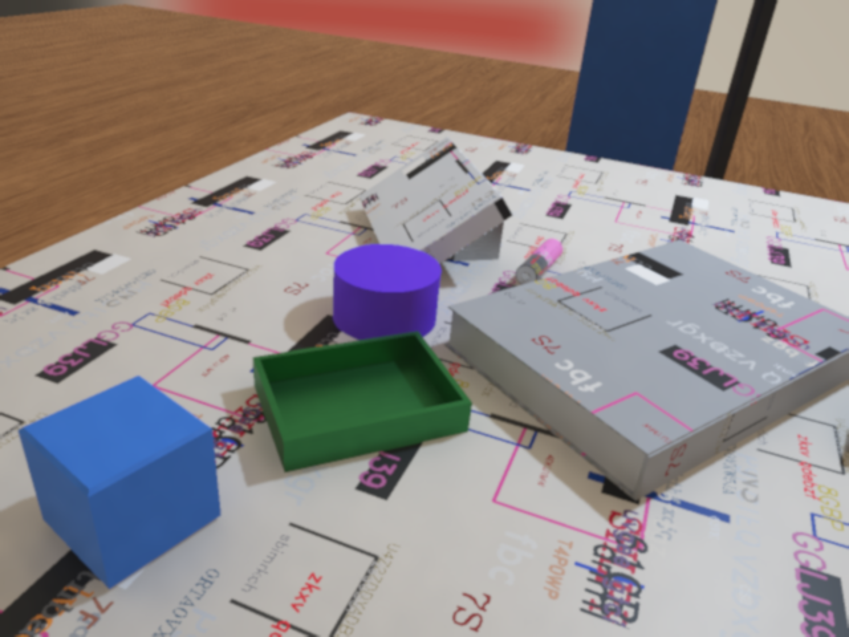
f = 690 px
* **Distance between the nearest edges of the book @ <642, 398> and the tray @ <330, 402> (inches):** 0.8 inches
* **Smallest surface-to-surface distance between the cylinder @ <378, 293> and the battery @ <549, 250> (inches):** 2.6 inches
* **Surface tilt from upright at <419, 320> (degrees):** 0°
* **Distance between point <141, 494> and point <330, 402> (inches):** 4.2 inches
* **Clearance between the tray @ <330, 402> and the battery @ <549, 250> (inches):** 4.3 inches
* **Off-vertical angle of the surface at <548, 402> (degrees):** 0°
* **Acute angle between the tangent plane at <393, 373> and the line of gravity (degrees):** 90°
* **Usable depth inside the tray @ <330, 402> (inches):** 0.5 inches
